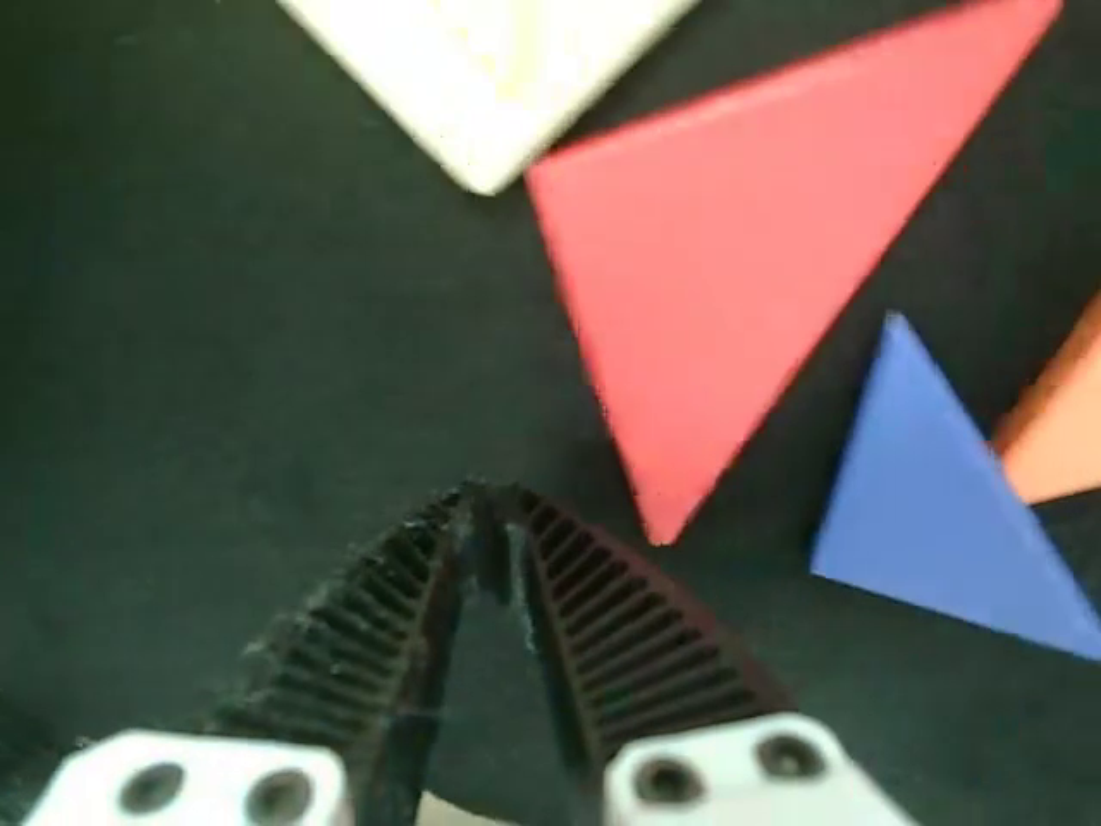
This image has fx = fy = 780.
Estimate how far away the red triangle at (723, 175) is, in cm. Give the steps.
Physical size ≈ 4.1 cm
Edges: (646, 119), (865, 278)
Size in the image = sqrt((865 - 646)^2 + (278 - 119)^2) = 271 px
Depth = focal length * physical size / size in the image = 780 * 4.1 / 271 = 11.8 cm
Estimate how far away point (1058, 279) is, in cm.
11.7
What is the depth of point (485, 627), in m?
0.15
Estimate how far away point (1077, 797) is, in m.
0.17
